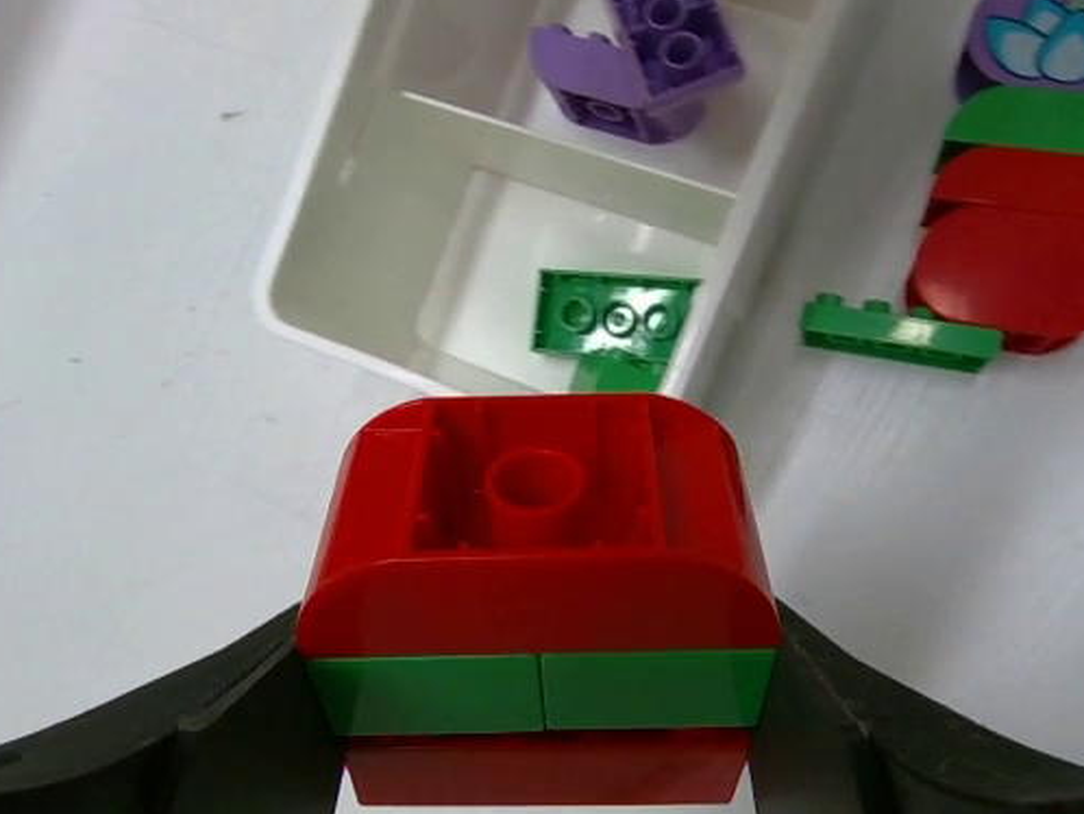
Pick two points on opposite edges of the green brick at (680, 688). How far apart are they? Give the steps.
Actual span ~ 3.0 cm
Endpoints: (545, 692), (765, 687)
Apparent span = sqrt((765 - 545)**2 + (692 - 687)**2) = 220 px
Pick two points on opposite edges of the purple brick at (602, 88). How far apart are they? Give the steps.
Actual span ~ 6.3 cm
Endpoints: (532, 39), (676, 140)
Apparent span = sqrt((676 - 532)**2 + (140 - 39)**2) = 176 px
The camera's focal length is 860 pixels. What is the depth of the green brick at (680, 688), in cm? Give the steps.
Depth = focal length * actual span / apparent span = 860 * 3.0 / 220 = 11.7 cm
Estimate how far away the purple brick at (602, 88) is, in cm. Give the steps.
Depth = focal length * actual span / apparent span = 860 * 6.3 / 176 = 30.8 cm
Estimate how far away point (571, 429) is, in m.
0.12
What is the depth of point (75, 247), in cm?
40.9
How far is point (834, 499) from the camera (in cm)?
31.5
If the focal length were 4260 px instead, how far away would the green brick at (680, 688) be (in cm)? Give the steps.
Depth = focal length * actual span / apparent span = 4260 * 3.0 / 220 = 58.1 cm
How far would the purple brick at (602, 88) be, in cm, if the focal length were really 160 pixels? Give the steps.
Depth = focal length * actual span / apparent span = 160 * 6.3 / 176 = 5.7 cm
